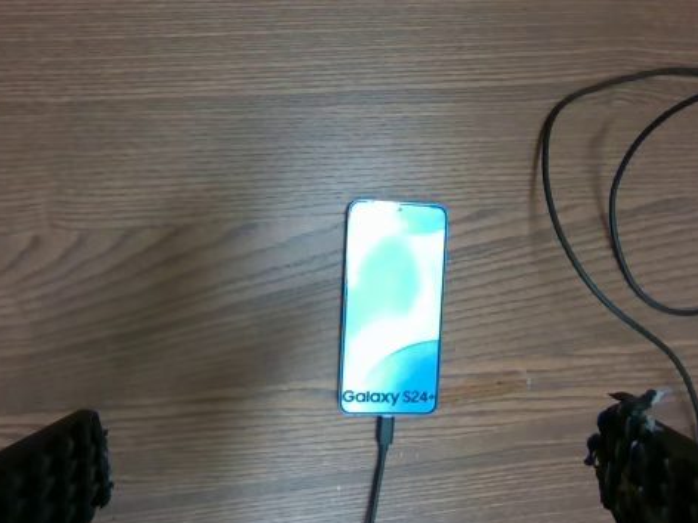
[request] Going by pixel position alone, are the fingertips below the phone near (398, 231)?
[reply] yes
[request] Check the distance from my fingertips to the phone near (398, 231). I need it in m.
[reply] 0.268 m
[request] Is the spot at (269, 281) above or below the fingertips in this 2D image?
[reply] above
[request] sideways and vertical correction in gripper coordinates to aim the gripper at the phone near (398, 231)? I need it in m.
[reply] right: 0.044 m, down: 0.060 m
